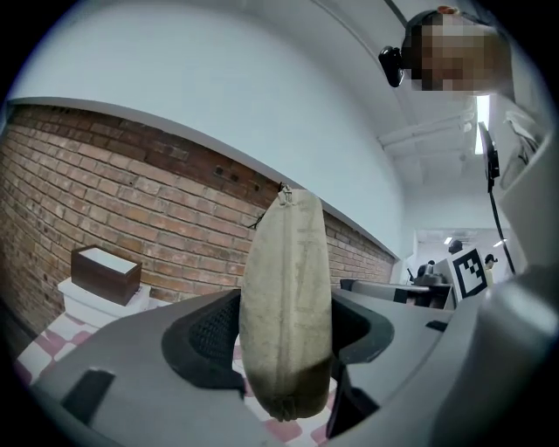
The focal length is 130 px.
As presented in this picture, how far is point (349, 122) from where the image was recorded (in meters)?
0.877

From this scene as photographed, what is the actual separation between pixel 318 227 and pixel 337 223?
3.149 feet

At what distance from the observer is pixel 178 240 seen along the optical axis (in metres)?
0.457

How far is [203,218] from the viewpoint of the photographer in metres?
0.511

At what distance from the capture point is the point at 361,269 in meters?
1.193

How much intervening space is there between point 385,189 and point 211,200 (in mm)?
1685

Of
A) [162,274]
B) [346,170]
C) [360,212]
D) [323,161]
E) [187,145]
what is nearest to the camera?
[162,274]

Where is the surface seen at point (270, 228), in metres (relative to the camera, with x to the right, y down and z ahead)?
(-0.006, 0.002, 0.103)

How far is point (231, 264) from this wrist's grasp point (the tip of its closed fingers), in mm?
526

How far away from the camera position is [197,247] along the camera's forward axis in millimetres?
498

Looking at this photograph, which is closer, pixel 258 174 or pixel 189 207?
pixel 189 207

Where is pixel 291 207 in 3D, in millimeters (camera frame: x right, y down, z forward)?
(10, -15, 107)

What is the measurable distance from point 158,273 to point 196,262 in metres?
0.168

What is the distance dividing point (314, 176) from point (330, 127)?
17.75 inches

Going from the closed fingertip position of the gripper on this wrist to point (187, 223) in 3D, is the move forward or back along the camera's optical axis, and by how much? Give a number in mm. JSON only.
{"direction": "forward", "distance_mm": 366}

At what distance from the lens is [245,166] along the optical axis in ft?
1.973

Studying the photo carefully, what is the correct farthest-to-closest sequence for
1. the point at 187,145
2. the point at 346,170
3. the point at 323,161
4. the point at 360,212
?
the point at 360,212, the point at 346,170, the point at 323,161, the point at 187,145

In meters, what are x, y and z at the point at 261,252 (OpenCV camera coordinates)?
(-0.013, 0.020, 0.099)

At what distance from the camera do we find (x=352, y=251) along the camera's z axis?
1088 millimetres

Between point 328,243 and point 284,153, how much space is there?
26.39 inches

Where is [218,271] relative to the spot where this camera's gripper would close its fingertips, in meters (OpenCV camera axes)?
(-0.273, 0.150, 0.430)

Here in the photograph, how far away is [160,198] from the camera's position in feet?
1.366

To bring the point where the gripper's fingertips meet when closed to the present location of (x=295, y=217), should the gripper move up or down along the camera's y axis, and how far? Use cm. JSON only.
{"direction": "up", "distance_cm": 6.0}

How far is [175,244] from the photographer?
1.480 feet

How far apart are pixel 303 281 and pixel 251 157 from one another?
0.517 meters

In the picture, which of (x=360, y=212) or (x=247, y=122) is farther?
(x=360, y=212)
